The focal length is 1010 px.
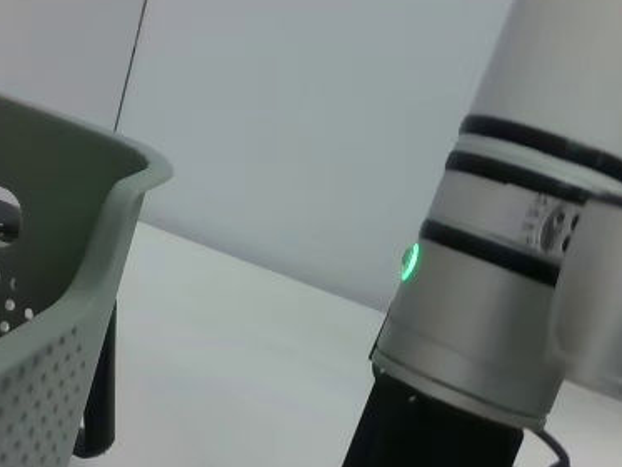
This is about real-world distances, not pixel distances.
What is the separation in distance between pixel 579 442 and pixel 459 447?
474mm

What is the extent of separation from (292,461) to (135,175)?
0.30 m

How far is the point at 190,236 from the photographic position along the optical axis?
0.96 meters

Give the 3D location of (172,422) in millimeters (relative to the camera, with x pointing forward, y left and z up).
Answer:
(594, 82, -112)

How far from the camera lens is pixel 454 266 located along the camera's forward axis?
31.9cm

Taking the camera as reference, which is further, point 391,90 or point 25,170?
point 391,90

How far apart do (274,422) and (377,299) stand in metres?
0.31

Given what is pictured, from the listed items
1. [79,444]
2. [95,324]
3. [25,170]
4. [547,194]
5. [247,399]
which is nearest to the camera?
[547,194]

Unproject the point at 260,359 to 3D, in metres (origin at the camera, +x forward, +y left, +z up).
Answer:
(0.724, 0.036, -0.090)

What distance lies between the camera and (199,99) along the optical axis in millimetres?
933

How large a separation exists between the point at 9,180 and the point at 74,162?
32mm

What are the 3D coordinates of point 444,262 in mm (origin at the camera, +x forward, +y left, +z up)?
(321, -41, -9)

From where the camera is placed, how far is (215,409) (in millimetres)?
627

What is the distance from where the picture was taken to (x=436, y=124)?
0.89 metres

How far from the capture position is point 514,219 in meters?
0.31

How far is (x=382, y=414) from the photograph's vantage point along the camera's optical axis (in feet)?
1.05

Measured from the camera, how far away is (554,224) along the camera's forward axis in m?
0.31

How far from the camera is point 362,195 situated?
914 mm

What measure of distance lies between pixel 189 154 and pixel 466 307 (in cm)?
65.8

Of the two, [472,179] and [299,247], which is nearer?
[472,179]

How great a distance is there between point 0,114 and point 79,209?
0.05 meters

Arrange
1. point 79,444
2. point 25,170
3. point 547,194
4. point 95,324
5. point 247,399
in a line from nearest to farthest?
1. point 547,194
2. point 95,324
3. point 25,170
4. point 79,444
5. point 247,399
